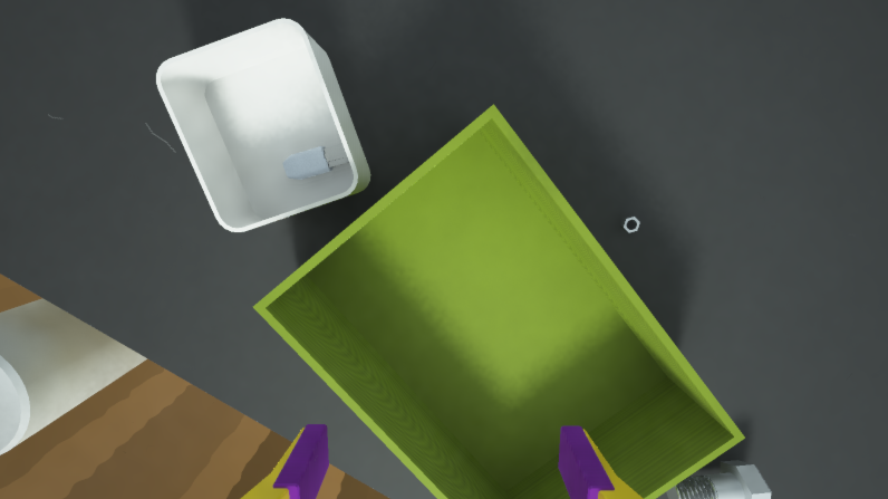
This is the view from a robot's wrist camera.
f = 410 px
### Is the bin near <495, 336> beyond where the jaws end up after a 5 cm advance along their pointing direction?
Yes.

### how far to strafe and how far to raise or lower to aim at the plug
Measure in centimetres. Positive means left and up.
(7.7, 10.5)

### Could you work out how far sideways the hand must move to line up with the tray near <261, 123>, in centimetres? Positive means left.
11.3

### gripper pushed 20 cm where it points... still short of the tray near <261, 123>?
No.

### how much up/down does the arm need to go, in the end effector's frame, to face the bolt straight on
Measure in centimetres. Count up as positive.
-12.0

